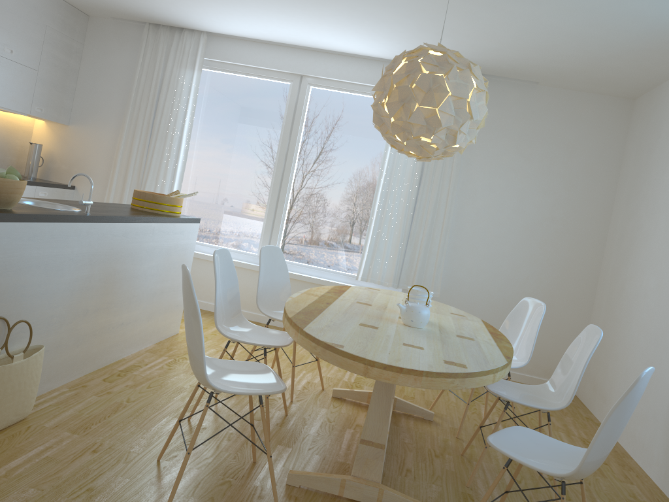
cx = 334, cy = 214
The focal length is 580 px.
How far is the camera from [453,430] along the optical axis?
3.67 meters

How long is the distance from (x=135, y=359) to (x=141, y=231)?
862mm

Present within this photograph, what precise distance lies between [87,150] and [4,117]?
0.80 m

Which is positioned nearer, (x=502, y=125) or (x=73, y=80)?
(x=502, y=125)

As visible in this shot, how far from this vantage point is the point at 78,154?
5.98m

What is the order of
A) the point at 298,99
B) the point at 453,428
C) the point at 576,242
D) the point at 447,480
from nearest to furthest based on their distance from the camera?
the point at 447,480 < the point at 453,428 < the point at 576,242 < the point at 298,99

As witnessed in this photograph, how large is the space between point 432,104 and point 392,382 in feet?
4.64

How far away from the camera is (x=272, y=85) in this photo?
5.78 metres

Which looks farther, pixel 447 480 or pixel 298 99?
pixel 298 99

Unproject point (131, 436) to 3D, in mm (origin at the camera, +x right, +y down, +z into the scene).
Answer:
(-957, 1049, 2728)

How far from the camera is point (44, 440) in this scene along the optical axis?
99.9 inches

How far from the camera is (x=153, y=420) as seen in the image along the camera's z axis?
295 centimetres

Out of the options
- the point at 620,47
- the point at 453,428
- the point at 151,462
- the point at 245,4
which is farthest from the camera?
the point at 245,4

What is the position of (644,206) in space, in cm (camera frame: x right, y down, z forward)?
(239, -6, 446)

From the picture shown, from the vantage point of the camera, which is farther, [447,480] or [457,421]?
[457,421]

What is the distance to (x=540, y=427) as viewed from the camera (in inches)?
115

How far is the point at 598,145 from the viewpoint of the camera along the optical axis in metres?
5.22

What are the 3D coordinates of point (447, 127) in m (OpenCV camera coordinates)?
(0.57, -0.44, 2.93)

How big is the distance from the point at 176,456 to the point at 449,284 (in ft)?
10.9

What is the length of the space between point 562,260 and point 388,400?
329 cm

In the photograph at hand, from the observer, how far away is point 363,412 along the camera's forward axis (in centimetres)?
367

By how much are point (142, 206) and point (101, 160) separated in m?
1.96

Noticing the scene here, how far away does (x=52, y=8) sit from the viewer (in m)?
5.43
